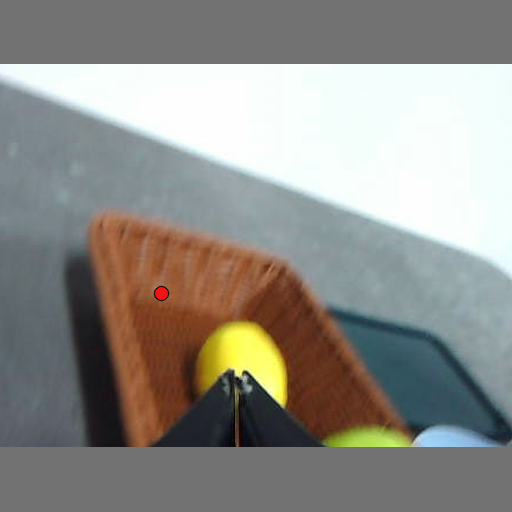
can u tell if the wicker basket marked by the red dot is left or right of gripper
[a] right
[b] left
b
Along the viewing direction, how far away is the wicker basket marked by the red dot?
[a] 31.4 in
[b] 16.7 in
b
